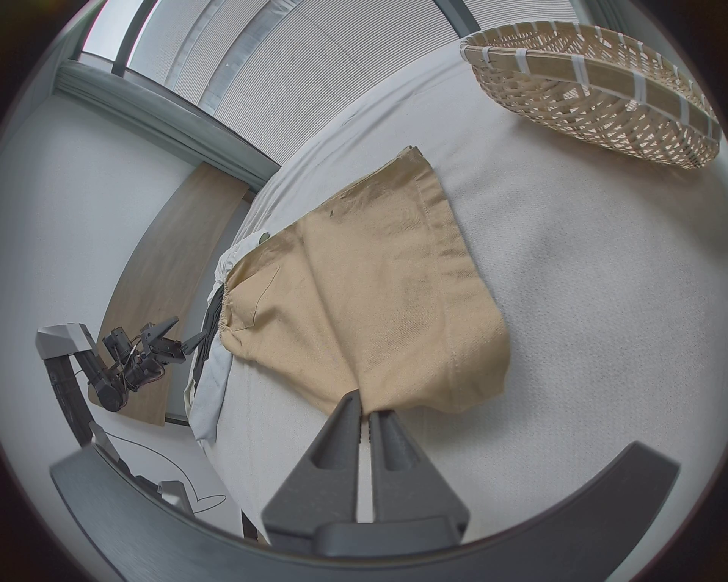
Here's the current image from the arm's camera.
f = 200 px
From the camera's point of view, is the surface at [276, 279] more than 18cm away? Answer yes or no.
Yes.
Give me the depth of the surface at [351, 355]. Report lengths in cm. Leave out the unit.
12.8
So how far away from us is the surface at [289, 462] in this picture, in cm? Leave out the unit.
16.0
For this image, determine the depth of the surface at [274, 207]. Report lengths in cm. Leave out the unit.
58.5
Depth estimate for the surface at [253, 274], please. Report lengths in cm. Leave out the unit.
33.1
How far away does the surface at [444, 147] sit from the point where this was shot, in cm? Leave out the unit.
17.6
